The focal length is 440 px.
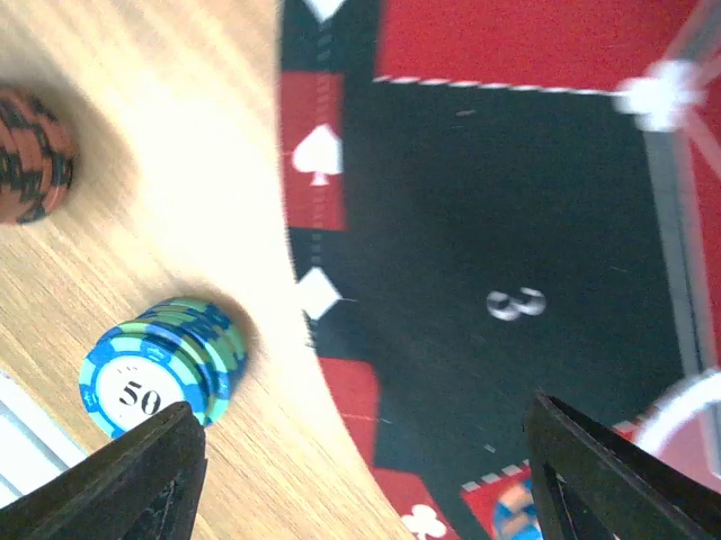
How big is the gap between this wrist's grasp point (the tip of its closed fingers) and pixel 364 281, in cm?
4.8

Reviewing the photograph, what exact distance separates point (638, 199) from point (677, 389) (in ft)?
0.198

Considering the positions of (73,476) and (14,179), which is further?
(14,179)

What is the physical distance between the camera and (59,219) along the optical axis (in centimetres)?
14.3

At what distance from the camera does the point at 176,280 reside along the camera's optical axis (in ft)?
0.473

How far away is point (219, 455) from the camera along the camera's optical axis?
16.4cm

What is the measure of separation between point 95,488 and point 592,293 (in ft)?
0.407

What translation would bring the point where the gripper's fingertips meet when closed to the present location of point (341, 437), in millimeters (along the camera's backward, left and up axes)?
(-59, 8, -25)

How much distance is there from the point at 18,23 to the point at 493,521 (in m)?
0.217

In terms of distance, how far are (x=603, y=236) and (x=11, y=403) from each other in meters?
0.217

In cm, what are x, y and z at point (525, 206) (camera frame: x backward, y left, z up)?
(-12.0, -4.5, 1.8)

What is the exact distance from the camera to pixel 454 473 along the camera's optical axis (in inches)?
5.92

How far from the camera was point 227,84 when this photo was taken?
123 millimetres

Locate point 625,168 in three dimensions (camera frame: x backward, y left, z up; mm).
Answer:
(-114, -69, 27)

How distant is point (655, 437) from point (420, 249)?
0.093 meters

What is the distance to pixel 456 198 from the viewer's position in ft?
0.401

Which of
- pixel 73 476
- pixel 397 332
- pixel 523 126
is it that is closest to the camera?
pixel 73 476

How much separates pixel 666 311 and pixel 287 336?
0.372 feet

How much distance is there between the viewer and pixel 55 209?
134 mm

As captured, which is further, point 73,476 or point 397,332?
point 397,332

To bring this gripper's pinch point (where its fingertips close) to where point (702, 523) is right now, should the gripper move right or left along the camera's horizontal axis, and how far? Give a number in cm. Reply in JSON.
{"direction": "right", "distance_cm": 3.9}

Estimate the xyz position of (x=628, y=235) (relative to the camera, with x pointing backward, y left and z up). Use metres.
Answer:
(-0.119, -0.073, 0.010)

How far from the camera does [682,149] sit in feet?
0.364

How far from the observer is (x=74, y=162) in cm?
13.6

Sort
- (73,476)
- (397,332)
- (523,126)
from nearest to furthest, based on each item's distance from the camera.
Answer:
(73,476), (523,126), (397,332)

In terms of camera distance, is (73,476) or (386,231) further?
(386,231)

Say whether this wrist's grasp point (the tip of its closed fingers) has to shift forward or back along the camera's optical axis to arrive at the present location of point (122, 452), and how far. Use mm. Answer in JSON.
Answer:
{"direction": "back", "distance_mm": 26}
